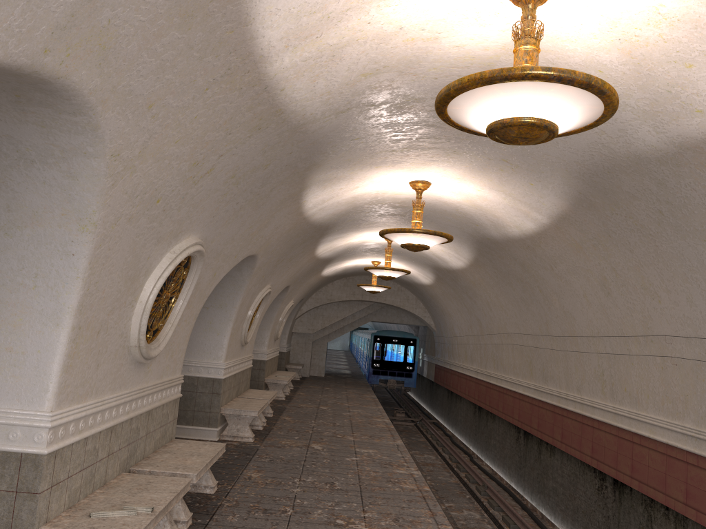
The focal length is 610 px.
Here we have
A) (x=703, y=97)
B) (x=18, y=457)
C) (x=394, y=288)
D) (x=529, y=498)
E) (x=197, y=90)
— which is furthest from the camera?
(x=394, y=288)

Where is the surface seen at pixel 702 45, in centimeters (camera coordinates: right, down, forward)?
(212, -133, 370)

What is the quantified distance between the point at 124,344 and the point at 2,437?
1.28 metres

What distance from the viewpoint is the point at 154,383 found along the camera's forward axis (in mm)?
6061

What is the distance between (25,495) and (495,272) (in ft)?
30.5

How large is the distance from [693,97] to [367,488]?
560 cm

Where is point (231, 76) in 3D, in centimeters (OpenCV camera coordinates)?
(-73, -113, 367)

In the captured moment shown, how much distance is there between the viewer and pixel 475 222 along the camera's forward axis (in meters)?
9.81

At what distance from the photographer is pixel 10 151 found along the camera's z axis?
3.31 meters

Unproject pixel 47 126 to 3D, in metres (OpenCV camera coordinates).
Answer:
(-1.54, -0.70, 3.08)

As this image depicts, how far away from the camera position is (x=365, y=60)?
14.3ft

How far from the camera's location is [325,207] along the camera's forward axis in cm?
887

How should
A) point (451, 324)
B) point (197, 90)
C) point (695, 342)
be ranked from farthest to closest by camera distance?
point (451, 324), point (695, 342), point (197, 90)

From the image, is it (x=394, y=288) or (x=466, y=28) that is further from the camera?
(x=394, y=288)

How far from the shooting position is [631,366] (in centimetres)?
772

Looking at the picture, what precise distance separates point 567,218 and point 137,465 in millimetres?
5456

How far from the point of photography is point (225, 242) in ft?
21.9

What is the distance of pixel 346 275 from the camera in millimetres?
21636

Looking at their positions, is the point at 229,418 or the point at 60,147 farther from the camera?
the point at 229,418

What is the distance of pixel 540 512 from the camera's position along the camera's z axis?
1079cm

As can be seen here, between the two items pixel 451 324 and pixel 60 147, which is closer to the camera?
pixel 60 147

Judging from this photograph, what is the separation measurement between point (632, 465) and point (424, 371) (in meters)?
18.4

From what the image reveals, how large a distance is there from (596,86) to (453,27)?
133 cm
